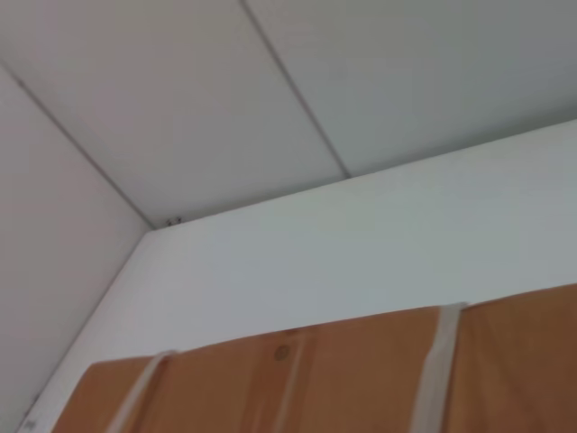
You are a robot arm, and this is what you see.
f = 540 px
Q: Find the distance between the point at (158, 17) and the camera. In mm, please. Number only.
A: 706
Q: For this image, determine the depth of the point at (251, 295). In mm, please. Number only.
A: 708
Q: What's the depth of the point at (50, 253) in this frame (mm)? Number only.
A: 905
